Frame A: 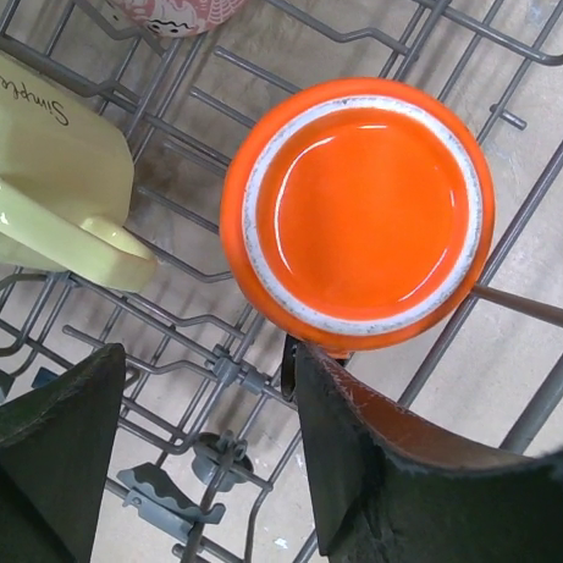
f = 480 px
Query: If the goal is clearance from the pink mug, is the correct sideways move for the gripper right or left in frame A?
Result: right
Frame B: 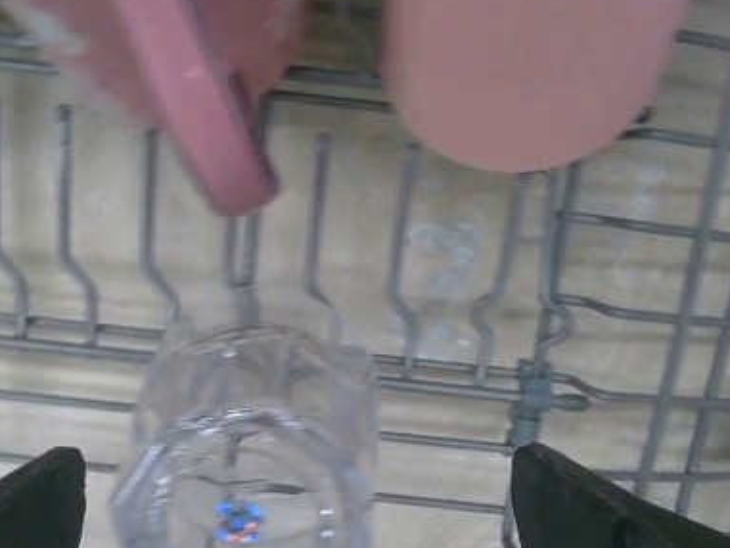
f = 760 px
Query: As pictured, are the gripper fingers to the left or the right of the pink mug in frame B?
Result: left
